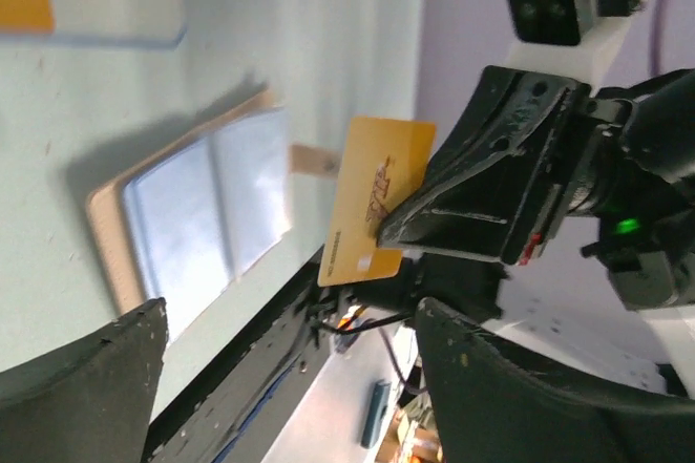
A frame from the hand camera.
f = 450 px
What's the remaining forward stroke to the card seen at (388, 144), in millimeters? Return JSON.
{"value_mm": 94}

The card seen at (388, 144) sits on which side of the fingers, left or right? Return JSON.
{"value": "right"}

